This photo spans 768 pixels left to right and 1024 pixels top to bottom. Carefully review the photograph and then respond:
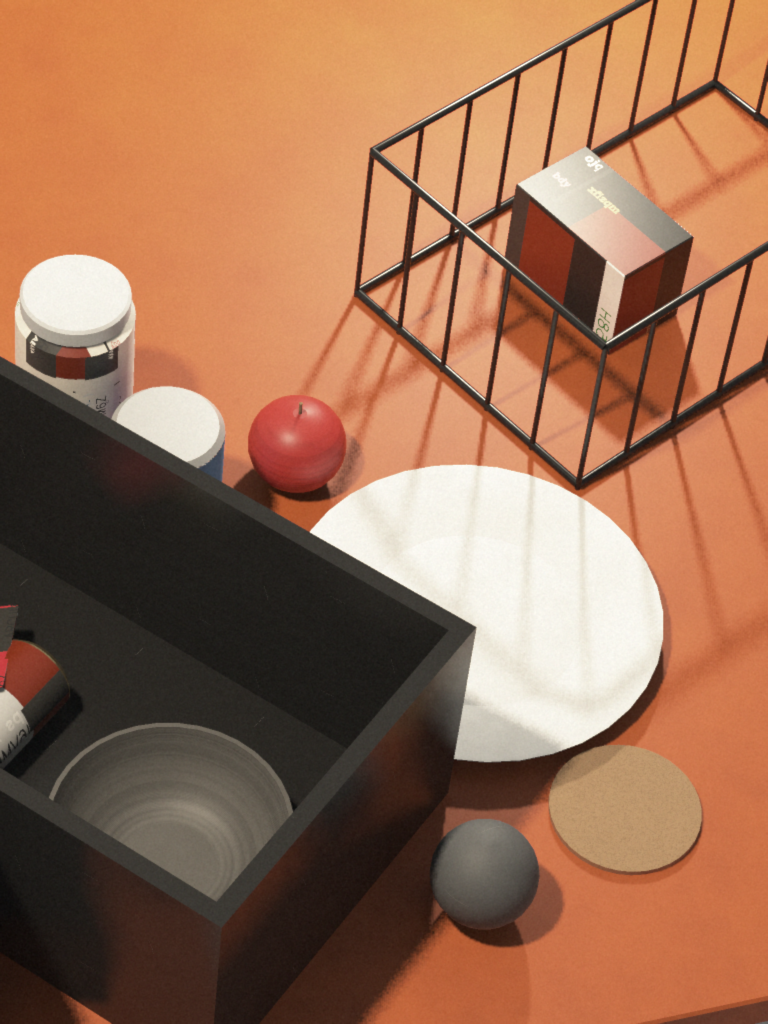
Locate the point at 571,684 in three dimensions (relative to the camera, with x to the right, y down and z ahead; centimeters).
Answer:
(12.1, 11.2, 206.3)

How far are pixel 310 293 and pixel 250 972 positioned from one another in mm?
623

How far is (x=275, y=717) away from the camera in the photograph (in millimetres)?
2032

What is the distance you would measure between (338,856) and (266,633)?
18.5cm

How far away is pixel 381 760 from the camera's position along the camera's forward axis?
6.043 ft

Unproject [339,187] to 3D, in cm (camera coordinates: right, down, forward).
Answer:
(-3.3, -24.0, 235.3)

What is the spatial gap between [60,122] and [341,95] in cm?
21.5

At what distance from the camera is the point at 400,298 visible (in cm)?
223.5

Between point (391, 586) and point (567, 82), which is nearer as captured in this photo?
point (391, 586)

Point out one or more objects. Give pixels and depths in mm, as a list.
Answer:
- plate [522, 596]: 2111 mm
- box [597, 244]: 2222 mm

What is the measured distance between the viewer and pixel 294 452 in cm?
211.4

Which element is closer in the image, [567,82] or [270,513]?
[270,513]

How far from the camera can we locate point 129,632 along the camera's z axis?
206.6cm

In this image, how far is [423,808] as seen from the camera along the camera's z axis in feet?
6.481

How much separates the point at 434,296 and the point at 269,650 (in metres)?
0.392

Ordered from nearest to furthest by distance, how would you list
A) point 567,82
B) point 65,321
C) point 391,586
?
1. point 391,586
2. point 65,321
3. point 567,82

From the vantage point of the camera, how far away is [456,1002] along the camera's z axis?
191.0cm

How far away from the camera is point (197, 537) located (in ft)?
6.451
